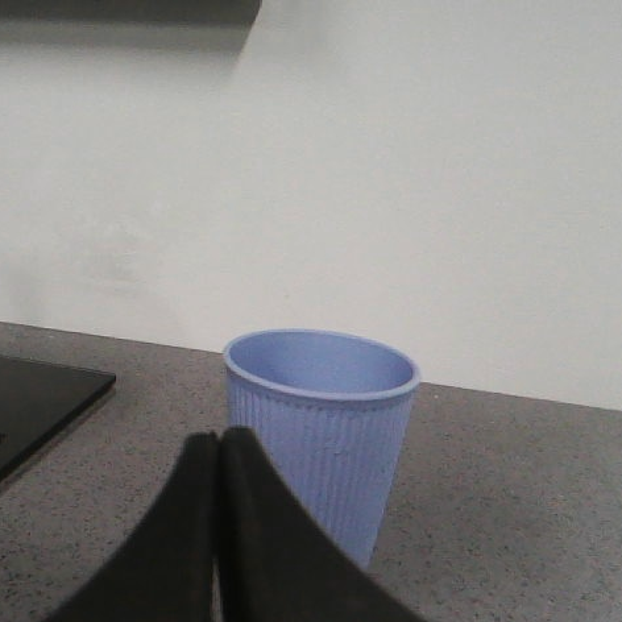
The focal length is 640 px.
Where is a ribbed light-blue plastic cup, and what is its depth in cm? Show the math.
Pixel: (323, 398)
Opposite edges: (230, 417), (395, 461)
Size in the image = sqrt((395 - 230)^2 + (461 - 417)^2) = 171 px
Actual size ≈ 6.8 cm
Depth = focal length * actual size / size in the image = 640 * 6.8 / 171 = 25.5 cm
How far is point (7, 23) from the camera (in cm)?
58.2
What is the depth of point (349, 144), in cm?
53.3
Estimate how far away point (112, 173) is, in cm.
58.9
